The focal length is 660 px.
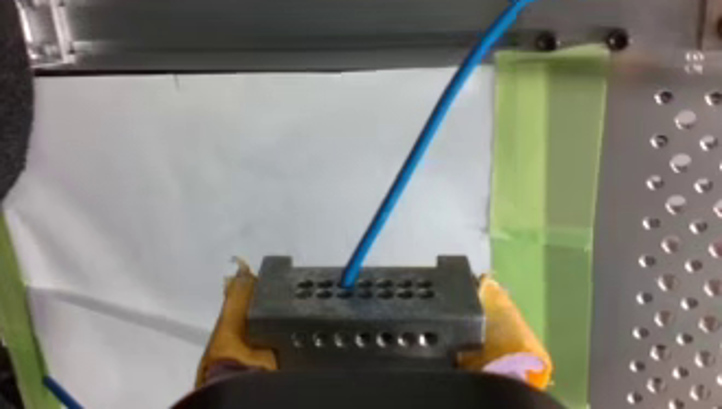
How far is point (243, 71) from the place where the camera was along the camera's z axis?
371 millimetres

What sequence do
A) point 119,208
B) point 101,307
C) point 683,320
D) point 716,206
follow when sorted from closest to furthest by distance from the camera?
point 716,206
point 683,320
point 119,208
point 101,307

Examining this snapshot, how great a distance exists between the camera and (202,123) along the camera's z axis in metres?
0.395

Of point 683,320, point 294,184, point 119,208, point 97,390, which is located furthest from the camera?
point 97,390

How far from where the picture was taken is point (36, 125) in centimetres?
44.8

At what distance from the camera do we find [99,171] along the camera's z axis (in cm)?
44.3

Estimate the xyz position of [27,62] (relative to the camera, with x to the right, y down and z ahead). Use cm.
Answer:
(-21.3, -9.1, 42.1)

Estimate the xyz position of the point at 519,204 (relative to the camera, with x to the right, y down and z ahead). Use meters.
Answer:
(0.080, 0.000, 0.334)

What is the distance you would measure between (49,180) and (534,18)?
13.65 inches

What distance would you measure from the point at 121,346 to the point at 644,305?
373 millimetres

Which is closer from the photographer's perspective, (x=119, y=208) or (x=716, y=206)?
(x=716, y=206)

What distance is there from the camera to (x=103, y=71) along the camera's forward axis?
409 millimetres

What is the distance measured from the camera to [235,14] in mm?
361

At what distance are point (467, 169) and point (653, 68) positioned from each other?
3.79 inches

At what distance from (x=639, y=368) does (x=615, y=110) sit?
137 mm

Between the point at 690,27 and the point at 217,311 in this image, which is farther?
the point at 217,311

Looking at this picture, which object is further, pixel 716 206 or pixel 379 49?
pixel 379 49

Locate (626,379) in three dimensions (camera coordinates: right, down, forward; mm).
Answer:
(138, 91, 345)

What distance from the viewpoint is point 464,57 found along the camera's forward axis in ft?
1.052

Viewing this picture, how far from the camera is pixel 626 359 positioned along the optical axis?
1.119ft

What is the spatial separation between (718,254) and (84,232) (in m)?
0.399

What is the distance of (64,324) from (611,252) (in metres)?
0.414

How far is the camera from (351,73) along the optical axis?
1.130 feet
